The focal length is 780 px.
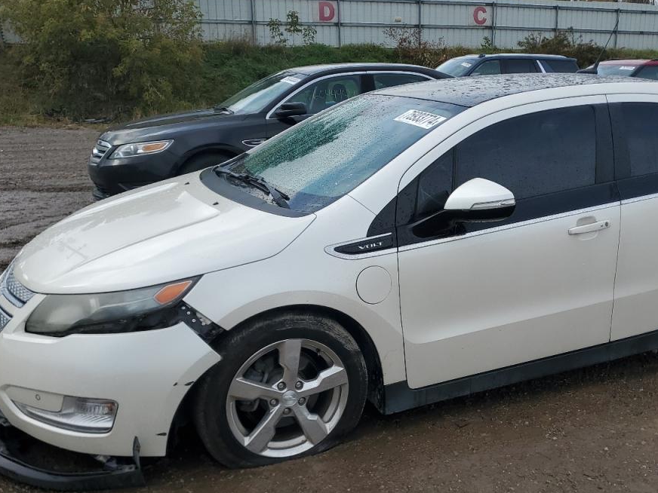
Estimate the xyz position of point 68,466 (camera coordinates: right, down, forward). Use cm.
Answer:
(-117, 100, 357)

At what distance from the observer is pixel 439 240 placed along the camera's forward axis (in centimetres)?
369

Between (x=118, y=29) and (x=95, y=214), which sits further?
(x=118, y=29)

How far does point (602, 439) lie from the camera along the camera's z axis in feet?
12.4

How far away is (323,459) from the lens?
3.68m

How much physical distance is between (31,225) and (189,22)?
47.0ft

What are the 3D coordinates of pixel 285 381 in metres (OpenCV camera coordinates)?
(-0.19, 0.61, 3.51)

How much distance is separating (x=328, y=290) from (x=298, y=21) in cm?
2649

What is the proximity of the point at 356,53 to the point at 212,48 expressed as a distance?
5.39 m

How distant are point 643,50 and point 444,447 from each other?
34.2 m

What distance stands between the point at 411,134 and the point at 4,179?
31.2ft

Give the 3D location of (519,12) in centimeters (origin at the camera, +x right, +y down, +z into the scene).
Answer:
(775, -951, 3160)

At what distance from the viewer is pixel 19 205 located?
32.7ft

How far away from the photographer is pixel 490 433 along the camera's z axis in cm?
389

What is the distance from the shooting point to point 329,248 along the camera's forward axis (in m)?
3.54

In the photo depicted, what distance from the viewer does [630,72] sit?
47.5 feet

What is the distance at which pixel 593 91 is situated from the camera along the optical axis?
4.23 m

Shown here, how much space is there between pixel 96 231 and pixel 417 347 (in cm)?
172

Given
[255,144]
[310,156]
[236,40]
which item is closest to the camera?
[310,156]

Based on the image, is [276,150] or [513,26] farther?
[513,26]

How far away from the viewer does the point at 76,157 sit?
14.5m

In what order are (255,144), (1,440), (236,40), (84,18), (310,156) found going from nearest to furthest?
(1,440)
(310,156)
(255,144)
(84,18)
(236,40)
